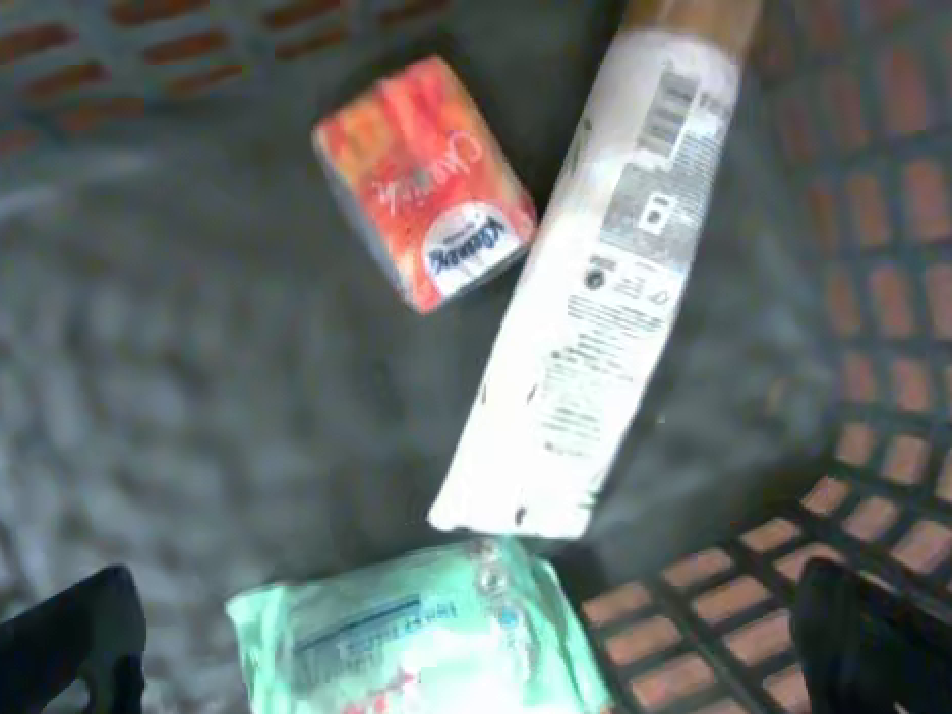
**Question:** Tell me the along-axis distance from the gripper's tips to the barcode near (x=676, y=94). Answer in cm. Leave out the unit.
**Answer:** 17.2

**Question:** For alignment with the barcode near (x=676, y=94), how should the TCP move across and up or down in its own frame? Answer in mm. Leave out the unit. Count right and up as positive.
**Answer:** (70, 57)

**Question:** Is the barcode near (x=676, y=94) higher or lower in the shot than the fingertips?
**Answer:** higher

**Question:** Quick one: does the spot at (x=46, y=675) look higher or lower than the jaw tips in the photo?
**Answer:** lower

